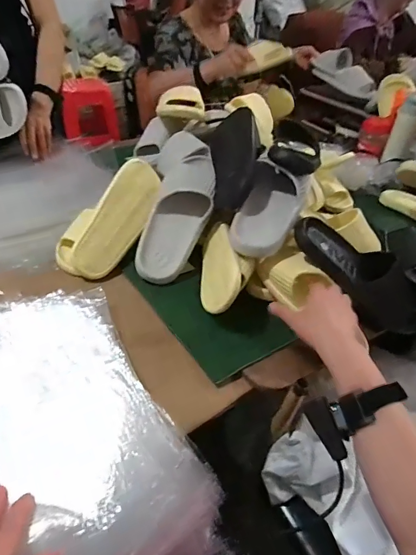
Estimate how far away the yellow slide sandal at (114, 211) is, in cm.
77.2
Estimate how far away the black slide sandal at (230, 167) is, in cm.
75.3
